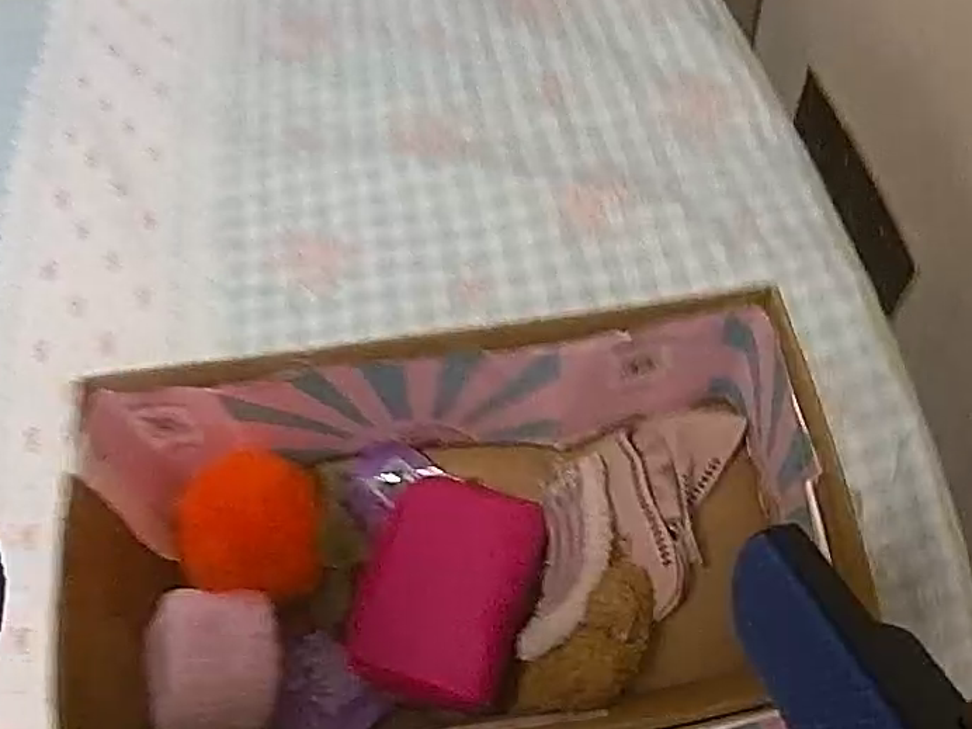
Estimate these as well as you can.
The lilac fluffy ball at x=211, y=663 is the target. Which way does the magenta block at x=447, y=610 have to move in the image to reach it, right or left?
left

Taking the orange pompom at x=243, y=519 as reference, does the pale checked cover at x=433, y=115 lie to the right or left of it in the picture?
right

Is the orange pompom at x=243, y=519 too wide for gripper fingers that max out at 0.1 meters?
No.

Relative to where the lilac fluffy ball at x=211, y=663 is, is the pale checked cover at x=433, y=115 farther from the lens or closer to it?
farther

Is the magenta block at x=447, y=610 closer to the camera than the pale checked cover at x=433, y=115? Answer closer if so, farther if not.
closer

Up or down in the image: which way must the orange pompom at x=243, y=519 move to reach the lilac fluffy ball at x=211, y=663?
down

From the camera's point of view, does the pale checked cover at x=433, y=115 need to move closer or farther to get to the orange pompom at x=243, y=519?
closer

